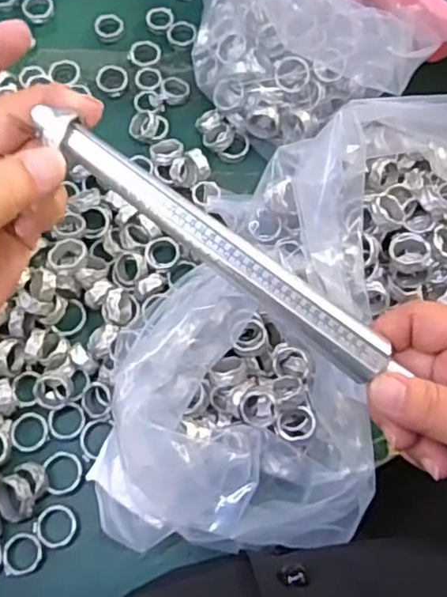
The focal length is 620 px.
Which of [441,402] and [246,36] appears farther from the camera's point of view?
[246,36]

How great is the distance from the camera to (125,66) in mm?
450

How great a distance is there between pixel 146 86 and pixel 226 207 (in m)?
0.117

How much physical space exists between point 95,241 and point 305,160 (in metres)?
0.155

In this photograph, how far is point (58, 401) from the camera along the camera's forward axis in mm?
365

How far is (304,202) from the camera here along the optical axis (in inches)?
12.35

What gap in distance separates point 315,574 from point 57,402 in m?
0.179

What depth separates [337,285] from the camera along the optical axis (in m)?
0.318

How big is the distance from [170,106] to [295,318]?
9.45 inches

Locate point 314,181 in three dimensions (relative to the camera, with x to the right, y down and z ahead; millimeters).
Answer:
(46, -60, 310)

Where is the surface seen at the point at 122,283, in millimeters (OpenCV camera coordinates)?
(-64, -11, 390)

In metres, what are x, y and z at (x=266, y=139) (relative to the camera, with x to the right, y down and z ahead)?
(0.030, -0.112, 0.424)

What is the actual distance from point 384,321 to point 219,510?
116 mm

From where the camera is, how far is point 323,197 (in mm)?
309

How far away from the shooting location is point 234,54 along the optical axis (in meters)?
0.411

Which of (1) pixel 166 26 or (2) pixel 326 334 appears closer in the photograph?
(2) pixel 326 334

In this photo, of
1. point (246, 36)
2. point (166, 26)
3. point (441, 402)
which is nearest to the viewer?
point (441, 402)

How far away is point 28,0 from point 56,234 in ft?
0.682

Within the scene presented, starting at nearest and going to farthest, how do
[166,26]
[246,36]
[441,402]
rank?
[441,402]
[246,36]
[166,26]

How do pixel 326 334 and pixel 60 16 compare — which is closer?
pixel 326 334

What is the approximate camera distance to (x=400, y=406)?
26.5cm

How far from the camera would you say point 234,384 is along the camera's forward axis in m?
0.338

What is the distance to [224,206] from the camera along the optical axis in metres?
0.405
